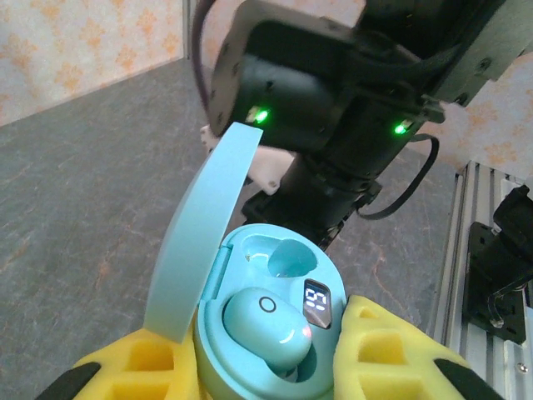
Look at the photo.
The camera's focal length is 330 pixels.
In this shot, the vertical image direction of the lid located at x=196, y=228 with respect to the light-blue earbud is up.
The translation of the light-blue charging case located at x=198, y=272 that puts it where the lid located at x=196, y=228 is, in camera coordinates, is 0.0 centimeters left, 0.8 centimeters up and 0.0 centimeters back.
